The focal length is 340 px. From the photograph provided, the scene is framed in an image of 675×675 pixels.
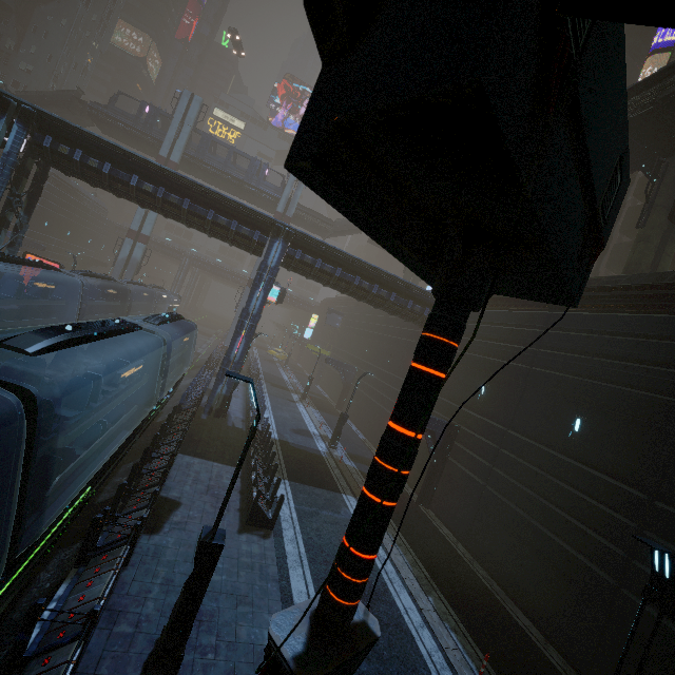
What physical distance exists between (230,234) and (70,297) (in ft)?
32.4

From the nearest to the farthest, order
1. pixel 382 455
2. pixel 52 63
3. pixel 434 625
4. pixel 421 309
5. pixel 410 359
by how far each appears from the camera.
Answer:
pixel 382 455, pixel 434 625, pixel 421 309, pixel 410 359, pixel 52 63

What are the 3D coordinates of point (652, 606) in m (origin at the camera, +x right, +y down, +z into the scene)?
(8.97, 7.68, 9.62)

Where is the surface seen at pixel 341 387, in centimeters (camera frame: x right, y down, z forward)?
(43, 585, 3944)

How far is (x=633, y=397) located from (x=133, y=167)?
24.3 meters

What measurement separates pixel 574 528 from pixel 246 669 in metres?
11.4

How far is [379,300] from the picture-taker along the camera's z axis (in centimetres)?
2230

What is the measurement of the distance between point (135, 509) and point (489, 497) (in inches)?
562

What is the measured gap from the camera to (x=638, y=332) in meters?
12.3

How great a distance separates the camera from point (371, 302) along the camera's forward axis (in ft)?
74.5

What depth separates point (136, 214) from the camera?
125ft

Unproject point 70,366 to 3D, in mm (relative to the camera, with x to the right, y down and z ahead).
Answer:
(-7136, 774, 9008)

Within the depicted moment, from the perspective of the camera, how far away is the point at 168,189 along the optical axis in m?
18.4

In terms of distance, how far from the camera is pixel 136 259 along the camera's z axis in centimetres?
3866

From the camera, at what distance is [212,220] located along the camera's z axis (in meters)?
19.2

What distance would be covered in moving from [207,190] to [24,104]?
29.0 ft

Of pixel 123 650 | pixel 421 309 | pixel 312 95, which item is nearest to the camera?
pixel 312 95

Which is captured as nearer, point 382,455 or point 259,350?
point 382,455

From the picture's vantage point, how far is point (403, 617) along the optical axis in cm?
1003

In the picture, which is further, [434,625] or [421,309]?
[421,309]

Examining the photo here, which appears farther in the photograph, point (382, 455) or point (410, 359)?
point (410, 359)

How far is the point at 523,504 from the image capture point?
13945mm

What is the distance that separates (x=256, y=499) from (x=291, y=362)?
167 ft
